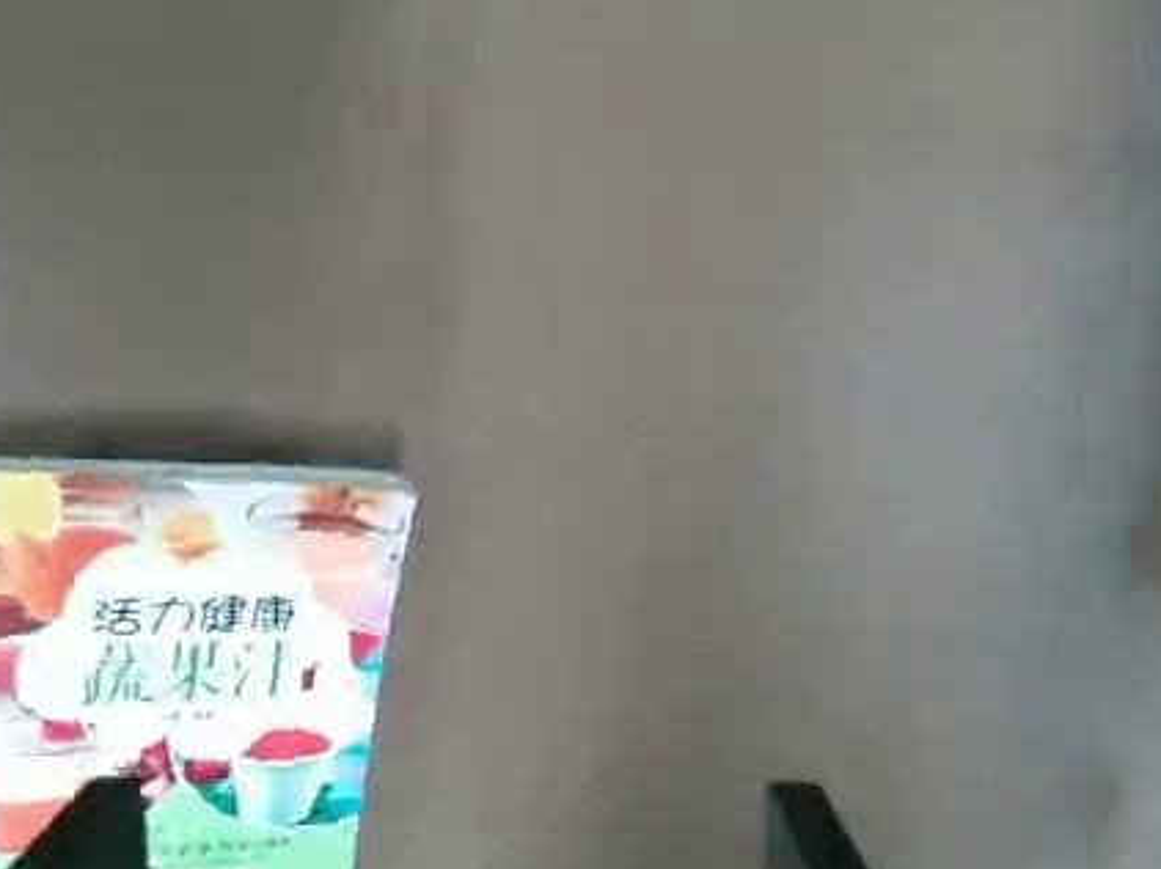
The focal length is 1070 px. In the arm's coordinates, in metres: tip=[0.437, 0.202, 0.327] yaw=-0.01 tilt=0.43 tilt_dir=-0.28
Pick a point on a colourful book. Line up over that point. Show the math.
Colourful book: pixel (188, 697)
Going straight down, the gripper lands at: (194, 405)
Gap right in the picture ≈ -0.014 m
Gap up in the picture ≈ -0.125 m
Picture right, in the arm's axes = (cos(yaw), sin(yaw)) = (cos(-0.01), sin(-0.01)) = (1.000, -0.010)
Picture up, in the arm's axes = (-sin(yaw), cos(yaw)) = (0.010, 1.000)
Move = gap right × picture right + gap up × picture up = -0.014 × (1.000, -0.010) + (-0.125) × (0.010, 1.000) = (-0.015, -0.125) m
Target = tip + move = (0.437, 0.202) + (-0.015, -0.125) = (0.422, 0.077) m
Distance to move = √((-0.015)² + (-0.125)²) = 0.126 m
Lined up before the move (within 0.02 m)? 0.126 ≥ 0.02, so no
